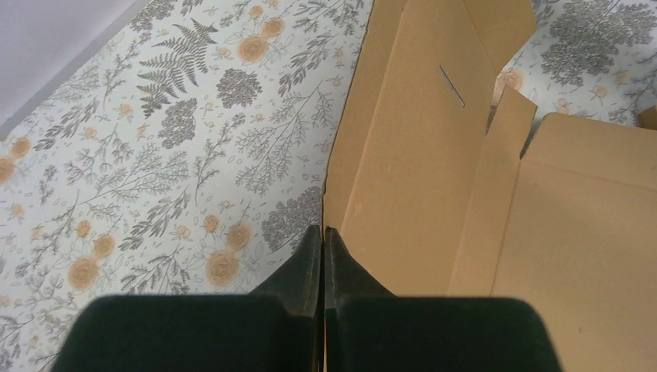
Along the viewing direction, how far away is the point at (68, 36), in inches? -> 18.7
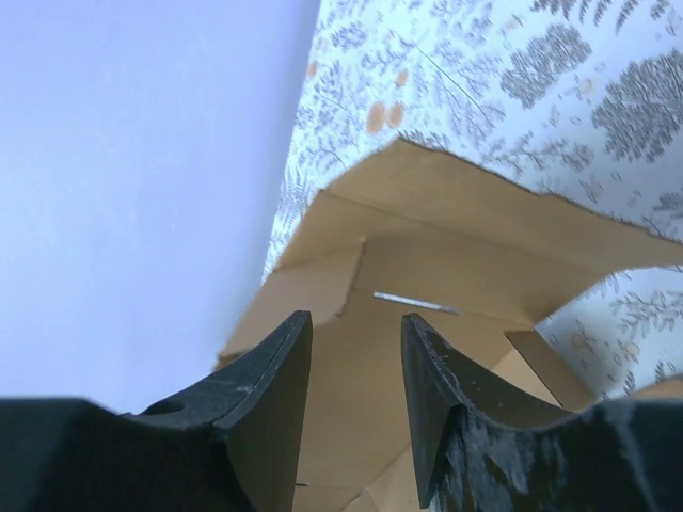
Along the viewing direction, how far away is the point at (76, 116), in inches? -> 25.7
